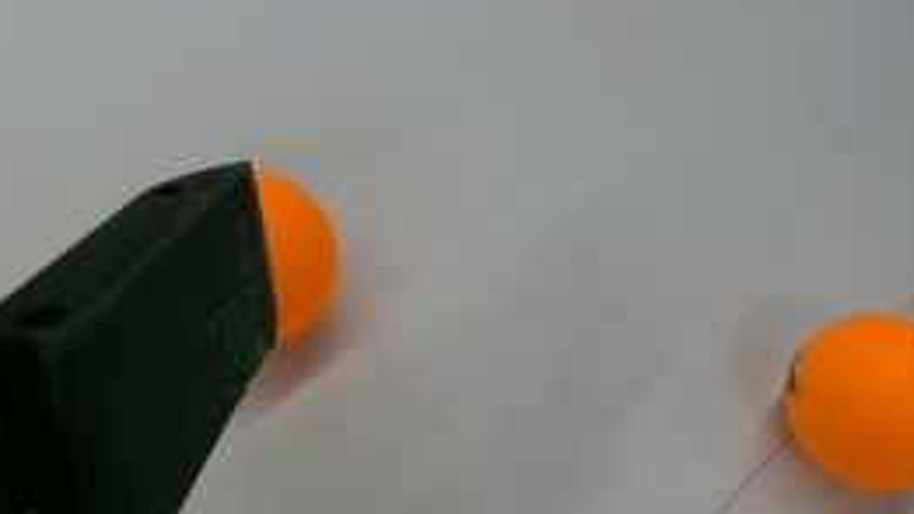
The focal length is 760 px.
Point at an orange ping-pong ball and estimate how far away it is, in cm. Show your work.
Location: (295, 222)
Endpoints: (291, 182), (312, 320)
Size in the image = √((312 - 291)² + (320 - 182)²) = 140 px
True size ≈ 3.1 cm
Distance = focal length × true size / size in the image = 760 × 3.1 / 140 = 16.8 cm
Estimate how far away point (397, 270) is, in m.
0.195
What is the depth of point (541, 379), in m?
0.185
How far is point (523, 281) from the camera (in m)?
0.200
